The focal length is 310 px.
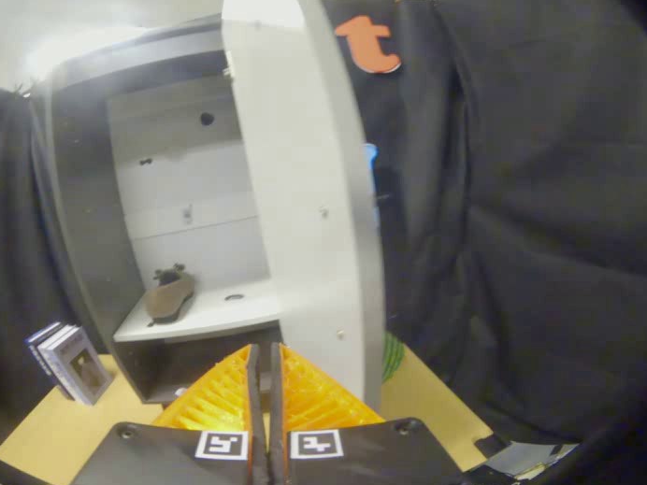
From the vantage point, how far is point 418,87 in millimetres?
811

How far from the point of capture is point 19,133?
593 millimetres

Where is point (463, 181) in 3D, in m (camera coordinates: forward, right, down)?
(0.936, 0.476, -0.221)

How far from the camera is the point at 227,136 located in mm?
698

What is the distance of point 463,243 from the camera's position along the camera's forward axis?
1025mm

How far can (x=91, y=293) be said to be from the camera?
0.398 m

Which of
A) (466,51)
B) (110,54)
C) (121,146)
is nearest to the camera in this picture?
(110,54)

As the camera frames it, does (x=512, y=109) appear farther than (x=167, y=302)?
Yes

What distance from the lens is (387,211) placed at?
940 mm

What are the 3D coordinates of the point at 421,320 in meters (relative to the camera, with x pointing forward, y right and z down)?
(1.119, 0.387, 0.343)

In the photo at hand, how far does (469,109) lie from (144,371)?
123.1 centimetres

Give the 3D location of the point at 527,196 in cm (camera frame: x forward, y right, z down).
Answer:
(73.4, 60.0, -13.6)

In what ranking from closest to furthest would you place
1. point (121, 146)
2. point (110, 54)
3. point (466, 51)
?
1. point (110, 54)
2. point (121, 146)
3. point (466, 51)

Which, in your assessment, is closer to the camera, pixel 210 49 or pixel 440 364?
pixel 210 49

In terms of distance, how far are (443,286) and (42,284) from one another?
145.6 cm

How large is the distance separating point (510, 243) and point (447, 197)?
0.905 ft

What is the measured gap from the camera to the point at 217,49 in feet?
1.365

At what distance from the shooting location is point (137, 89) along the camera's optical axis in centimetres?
55.7

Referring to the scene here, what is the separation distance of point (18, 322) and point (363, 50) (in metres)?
1.474

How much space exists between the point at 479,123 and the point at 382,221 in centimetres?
49.2

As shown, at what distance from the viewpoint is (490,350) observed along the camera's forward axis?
1.002 metres

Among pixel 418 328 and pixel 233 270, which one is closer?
pixel 233 270
